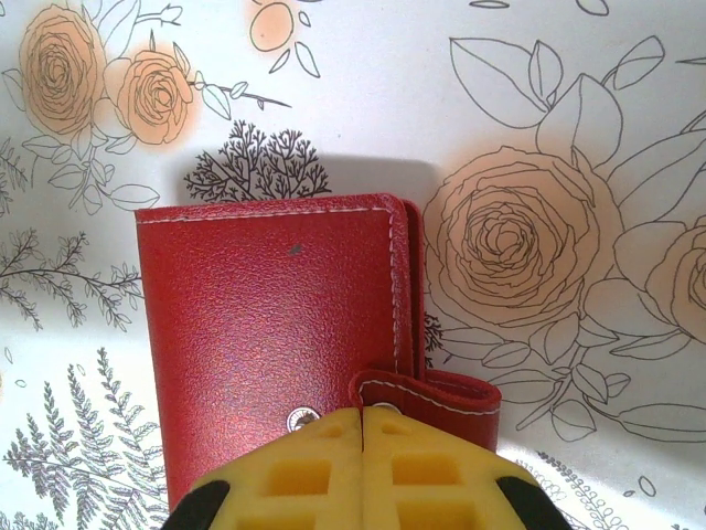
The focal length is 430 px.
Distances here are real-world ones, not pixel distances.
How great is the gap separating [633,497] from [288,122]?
0.117m

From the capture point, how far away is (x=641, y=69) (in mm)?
80

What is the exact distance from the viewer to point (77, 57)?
5.25 inches

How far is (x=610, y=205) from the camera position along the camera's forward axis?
0.279ft

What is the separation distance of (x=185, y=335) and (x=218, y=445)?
0.031 metres

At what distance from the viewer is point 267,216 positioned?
9.6cm

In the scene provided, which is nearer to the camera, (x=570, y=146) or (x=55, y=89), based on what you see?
(x=570, y=146)

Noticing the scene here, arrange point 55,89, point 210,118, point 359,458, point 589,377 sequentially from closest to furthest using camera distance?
point 359,458, point 589,377, point 210,118, point 55,89

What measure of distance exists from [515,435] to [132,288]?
121 mm

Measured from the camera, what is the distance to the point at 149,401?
0.144 meters

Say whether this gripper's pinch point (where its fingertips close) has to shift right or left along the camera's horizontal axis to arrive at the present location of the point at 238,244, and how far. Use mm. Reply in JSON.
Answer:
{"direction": "left", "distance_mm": 28}

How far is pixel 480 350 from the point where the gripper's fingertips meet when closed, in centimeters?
3.2

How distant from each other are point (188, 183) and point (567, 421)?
0.379ft

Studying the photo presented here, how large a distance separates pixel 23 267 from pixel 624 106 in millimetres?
195

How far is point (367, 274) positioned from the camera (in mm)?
92

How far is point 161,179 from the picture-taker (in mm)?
128

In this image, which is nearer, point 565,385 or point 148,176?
point 565,385

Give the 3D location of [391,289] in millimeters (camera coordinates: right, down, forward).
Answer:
(7, 5, 91)

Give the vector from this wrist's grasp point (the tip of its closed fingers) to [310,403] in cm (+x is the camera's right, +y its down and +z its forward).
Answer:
(-1.2, -0.2, 1.0)

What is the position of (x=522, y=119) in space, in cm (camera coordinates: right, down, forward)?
(3.4, -3.0, 8.9)

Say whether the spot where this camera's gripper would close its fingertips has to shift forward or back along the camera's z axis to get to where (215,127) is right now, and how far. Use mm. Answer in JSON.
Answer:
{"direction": "forward", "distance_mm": 24}

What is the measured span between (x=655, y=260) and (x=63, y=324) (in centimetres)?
18.2

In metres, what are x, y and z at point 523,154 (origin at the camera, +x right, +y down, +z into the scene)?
(0.035, -0.023, 0.090)

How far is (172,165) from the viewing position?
12.5 cm

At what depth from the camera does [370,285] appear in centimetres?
9.2

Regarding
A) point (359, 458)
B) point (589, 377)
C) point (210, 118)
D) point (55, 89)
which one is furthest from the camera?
point (55, 89)
